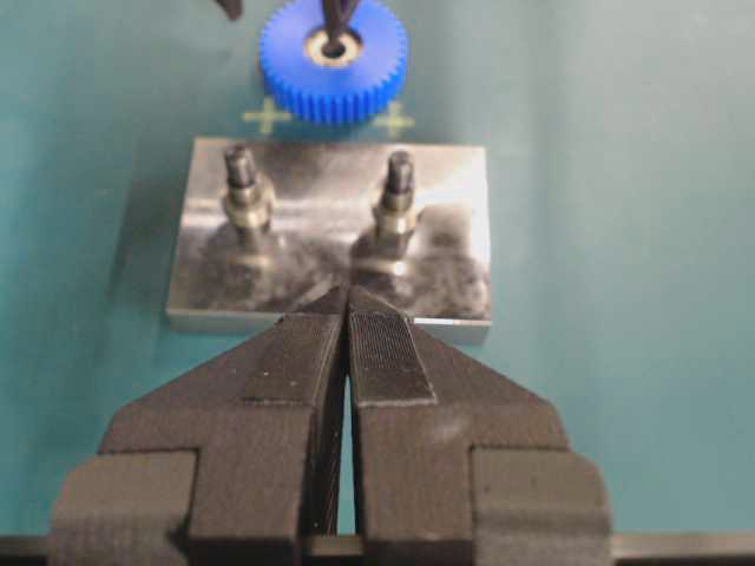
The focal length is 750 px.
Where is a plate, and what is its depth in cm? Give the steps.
Position in the image: (320, 252)
Edges: (178, 230), (489, 245)
Apparent span = √((489 - 178)² + (245 - 230)²) = 311 px
Real span ≈ 15.0 cm
Depth = focal length × real span / apparent span = 750 × 15.0 / 311 = 36.2 cm
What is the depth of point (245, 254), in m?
0.357
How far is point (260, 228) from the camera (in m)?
0.355
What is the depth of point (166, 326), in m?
0.365
